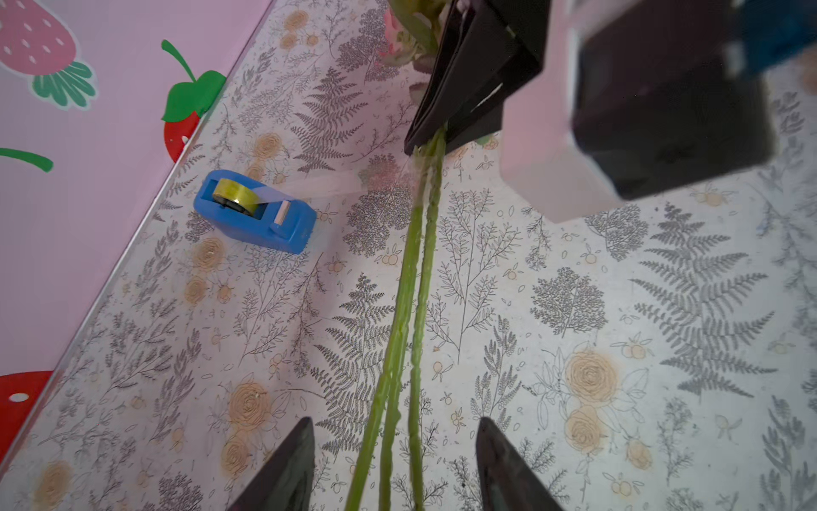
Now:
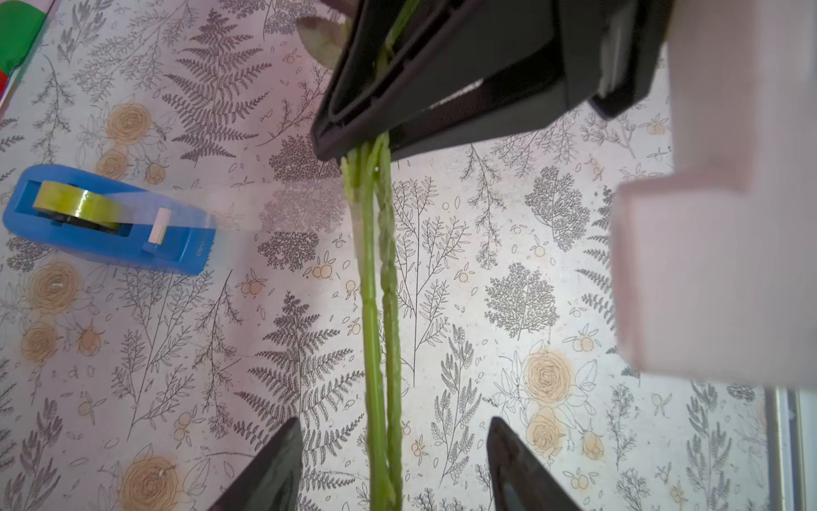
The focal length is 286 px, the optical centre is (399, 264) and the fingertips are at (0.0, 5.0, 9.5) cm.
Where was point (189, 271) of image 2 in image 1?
[293, 251]
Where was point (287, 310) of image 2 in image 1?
[359, 286]
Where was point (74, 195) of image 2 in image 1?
[236, 187]
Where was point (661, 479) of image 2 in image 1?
[724, 508]
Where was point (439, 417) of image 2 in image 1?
[479, 395]
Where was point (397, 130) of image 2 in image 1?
[450, 131]
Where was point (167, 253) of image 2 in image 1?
[283, 232]
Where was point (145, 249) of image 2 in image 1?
[271, 227]
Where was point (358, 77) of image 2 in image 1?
[430, 95]
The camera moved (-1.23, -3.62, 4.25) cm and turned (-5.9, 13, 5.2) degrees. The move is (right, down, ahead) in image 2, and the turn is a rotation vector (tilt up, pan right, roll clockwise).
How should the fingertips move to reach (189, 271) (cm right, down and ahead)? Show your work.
Same point in image 1: (293, 251)
Lens distortion: small
With the camera's turn undone = (293, 251) rotated by (5.9, -13, -5.2) degrees = (207, 232)
Disparity in y = 232 - 271 = -39 px
Pixels from centre = 232 - 264 = -32 px
Depth = (focal length * move down - pixels from centre * move ahead) / disparity = (286 * (-3.62) - (-32) * 4.25) / (-39) = (-1035.32 - (-136)) / (-39) = -899.32 / (-39) = 23.1 cm
Right of the camera = (x - centre x) * depth / focal length = (189 - 399) * 23.1 / 286 = -17.0 cm
Down from the camera = (y - centre y) * depth / focal length = (271 - 264) * 23.1 / 286 = 0.6 cm
From the fingertips = (right, down, depth) - fingertips = (-17.0, 0.6, 23.1) - (0.0, 5.0, 9.5) = (-17.0, -4.4, 13.6) cm
Between the fingers? no
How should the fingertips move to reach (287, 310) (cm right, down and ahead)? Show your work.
Same point in image 1: (359, 286)
Lens distortion: small
With the camera's turn undone = (359, 286) rotated by (5.9, -13, -5.2) degrees = (291, 264)
Disparity in y = 264 - 310 = -46 px
Pixels from centre = 264 - 264 = 0 px
Depth = (focal length * move down - pixels from centre * move ahead) / disparity = (286 * (-3.62) - 0 * 4.25) / (-46) = (-1035.32 - 0) / (-46) = -1035.32 / (-46) = 22.5 cm
Right of the camera ~ -8.8 cm
Down from the camera ~ 3.3 cm
From the fingertips = (right, down, depth) - fingertips = (-8.8, 3.3, 22.5) - (0.0, 5.0, 9.5) = (-8.8, -1.7, 13.0) cm
Between the fingers? no
